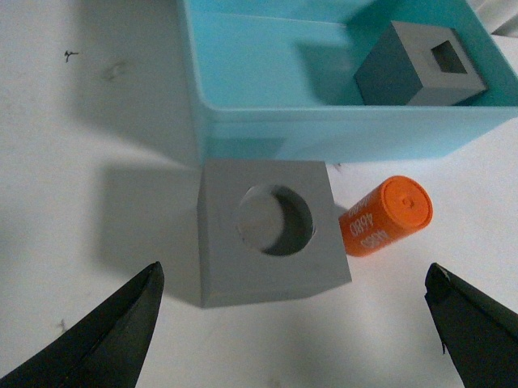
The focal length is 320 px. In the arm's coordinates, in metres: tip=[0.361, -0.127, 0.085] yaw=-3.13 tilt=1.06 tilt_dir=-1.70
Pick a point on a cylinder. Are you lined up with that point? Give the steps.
Cylinder: pixel (396, 209)
Where the gripper would land if lowered vertically: (211, 333)
Gap right in the picture ≈ 0.119 m
Gap up in the picture ≈ 0.080 m
Picture right, in the arm's axes = (cos(yaw), sin(yaw)) = (cos(-3.13), sin(-3.13)) = (-1.000, -0.012)
Picture up, in the arm's axes = (-sin(yaw), cos(yaw)) = (0.012, -1.000)
Move = gap right · picture right + gap up · picture up = 0.119 · (-1.000, -0.012) + 0.080 · (0.012, -1.000) = (-0.118, -0.081) m
Target = tip + move = (0.361, -0.127) + (-0.118, -0.081) = (0.243, -0.208) m
Distance to move = √((-0.118)² + (-0.081)²) = 0.143 m
Lined up (within 0.02 m)? 0.143 ≥ 0.02, so no
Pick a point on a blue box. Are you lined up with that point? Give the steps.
Blue box: pixel (272, 65)
Where the gripper would land if lowered vertically: (211, 333)
Gap right in the picture ≈ 0.043 m
Gap up in the picture ≈ 0.295 m
Picture right, in the arm's axes = (cos(yaw), sin(yaw)) = (cos(-3.13), sin(-3.13)) = (-1.000, -0.012)
Picture up, in the arm's axes = (-sin(yaw), cos(yaw)) = (0.012, -1.000)
Move = gap right · picture right + gap up · picture up = 0.043 · (-1.000, -0.012) + 0.295 · (0.012, -1.000) = (-0.039, -0.296) m
Target = tip + move = (0.361, -0.127) + (-0.039, -0.296) = (0.322, -0.423) m
Distance to move = √((-0.039)² + (-0.296)²) = 0.299 m
Lined up (within 0.02 m)? 0.299 ≥ 0.02, so no
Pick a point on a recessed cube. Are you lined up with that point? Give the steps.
Recessed cube: pixel (418, 65)
Where the gripper would land if lowered vertically: (211, 333)
Gap right in the picture ≈ 0.172 m
Gap up in the picture ≈ 0.245 m
Picture right, in the arm's axes = (cos(yaw), sin(yaw)) = (cos(-3.13), sin(-3.13)) = (-1.000, -0.012)
Picture up, in the arm's axes = (-sin(yaw), cos(yaw)) = (0.012, -1.000)
Move = gap right · picture right + gap up · picture up = 0.172 · (-1.000, -0.012) + 0.245 · (0.012, -1.000) = (-0.169, -0.247) m
Target = tip + move = (0.361, -0.127) + (-0.169, -0.247) = (0.192, -0.374) m
Distance to move = √((-0.169)² + (-0.247)²) = 0.299 m
Lined up (within 0.02 m)? 0.299 ≥ 0.02, so no
